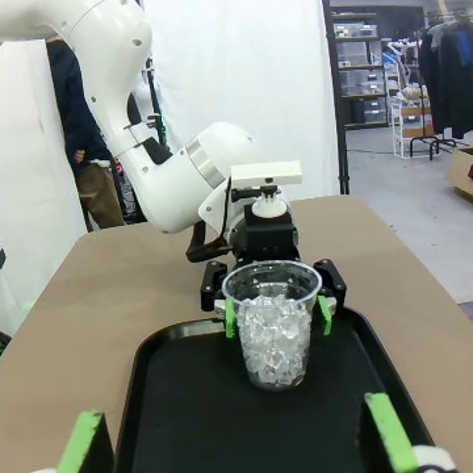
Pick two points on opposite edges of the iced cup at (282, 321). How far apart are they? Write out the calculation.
True size ≈ 12.1 cm
Opposite edges: (264, 261), (301, 380)
Size in the image = √((301 - 264)² + (380 - 261)²) = 125 px
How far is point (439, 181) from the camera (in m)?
3.525
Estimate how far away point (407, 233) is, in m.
2.781
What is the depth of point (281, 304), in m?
0.397
